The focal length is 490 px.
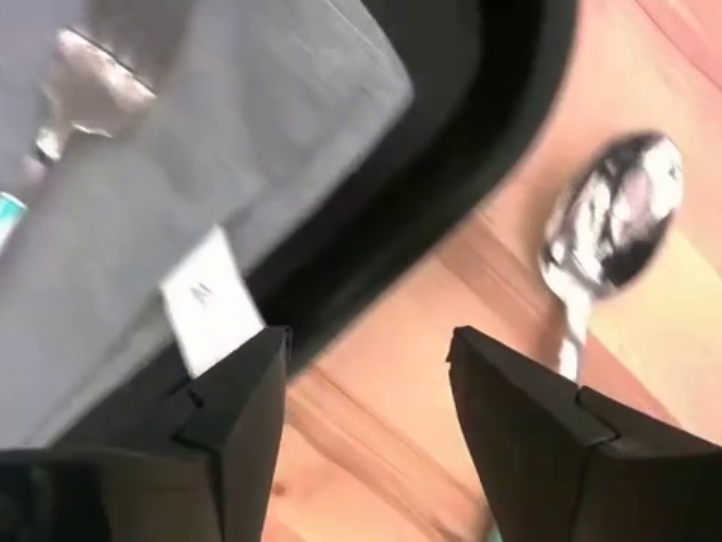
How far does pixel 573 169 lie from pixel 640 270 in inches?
1.57

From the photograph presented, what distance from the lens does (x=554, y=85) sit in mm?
141

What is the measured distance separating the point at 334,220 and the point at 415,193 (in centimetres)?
2.8

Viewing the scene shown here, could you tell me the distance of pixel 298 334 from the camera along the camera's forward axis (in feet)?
0.49

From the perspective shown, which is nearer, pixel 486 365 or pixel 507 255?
pixel 486 365

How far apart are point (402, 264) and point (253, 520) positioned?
0.09 meters

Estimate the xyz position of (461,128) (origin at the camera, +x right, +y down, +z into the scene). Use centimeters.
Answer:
(3.1, -4.4, 15.4)

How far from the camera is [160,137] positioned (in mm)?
150

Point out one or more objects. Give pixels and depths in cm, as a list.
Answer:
- spoon (600, 196): 15.9 cm

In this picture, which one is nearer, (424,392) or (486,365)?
(486,365)

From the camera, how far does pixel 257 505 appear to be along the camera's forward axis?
0.08 metres

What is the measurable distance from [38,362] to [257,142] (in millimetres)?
110

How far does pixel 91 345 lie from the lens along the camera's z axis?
0.16 meters

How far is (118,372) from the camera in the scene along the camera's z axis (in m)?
0.16

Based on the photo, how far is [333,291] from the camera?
5.98 inches

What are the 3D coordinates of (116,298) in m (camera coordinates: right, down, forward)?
(-0.082, 0.009, 0.159)

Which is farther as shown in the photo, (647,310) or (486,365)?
(647,310)

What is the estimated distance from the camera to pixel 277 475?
0.18 meters
